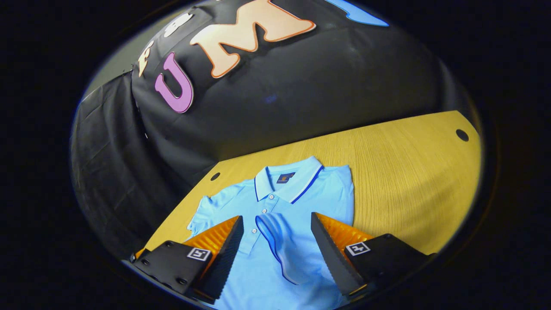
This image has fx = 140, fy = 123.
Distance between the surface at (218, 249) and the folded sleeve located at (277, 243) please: About 0.124m.
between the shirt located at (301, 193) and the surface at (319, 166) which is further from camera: The surface at (319, 166).
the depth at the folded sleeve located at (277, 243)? About 0.167m.
